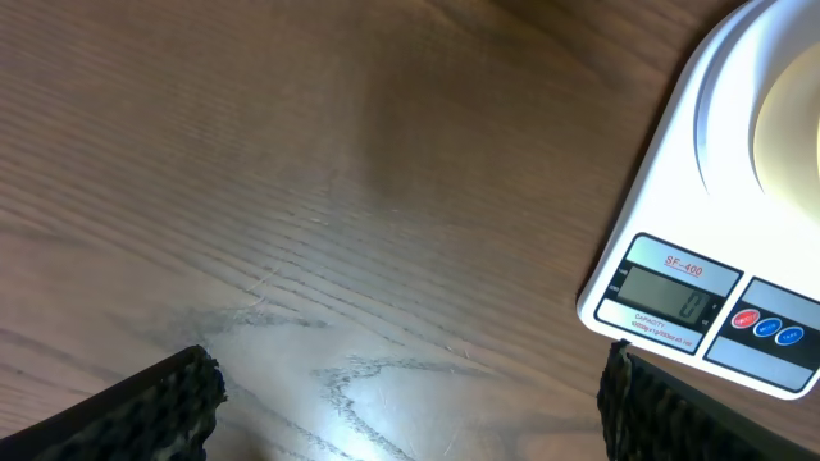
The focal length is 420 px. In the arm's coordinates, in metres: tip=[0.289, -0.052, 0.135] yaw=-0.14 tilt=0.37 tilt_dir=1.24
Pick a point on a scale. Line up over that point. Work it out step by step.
Scale: at (701, 290)
Going straight down, the gripper lands at: (392, 265)
Error right in the picture ≈ 0.171 m
Error up in the picture ≈ -0.010 m
Picture right, in the arm's axes = (cos(yaw), sin(yaw)) = (cos(-0.14), sin(-0.14)) = (0.990, -0.140)
Picture up, in the arm's axes = (-sin(yaw), cos(yaw)) = (0.140, 0.990)
Move = error right × picture right + error up × picture up = 0.171 × (0.990, -0.140) + (-0.010) × (0.140, 0.990) = (0.168, -0.034) m
Goal = tip + move = (0.289, -0.052) + (0.168, -0.034) = (0.457, -0.086) m
Length of the move = √(0.168² + (-0.034)²) = 0.171 m
Lined up before moving (within 0.02 m)? 0.171 ≥ 0.02, so no
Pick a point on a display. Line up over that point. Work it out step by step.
Display: at (650, 290)
Going straight down, the gripper lands at: (392, 265)
Error right in the picture ≈ 0.142 m
Error up in the picture ≈ -0.010 m
Picture right, in the arm's axes = (cos(yaw), sin(yaw)) = (cos(-0.14), sin(-0.14)) = (0.990, -0.140)
Picture up, in the arm's axes = (-sin(yaw), cos(yaw)) = (0.140, 0.990)
Move = error right × picture right + error up × picture up = 0.142 × (0.990, -0.140) + (-0.010) × (0.140, 0.990) = (0.139, -0.030) m
Goal = tip + move = (0.289, -0.052) + (0.139, -0.030) = (0.428, -0.082) m
Length of the move = √(0.139² + (-0.030)²) = 0.142 m
Lined up before moving (within 0.02 m)? 0.142 ≥ 0.02, so no
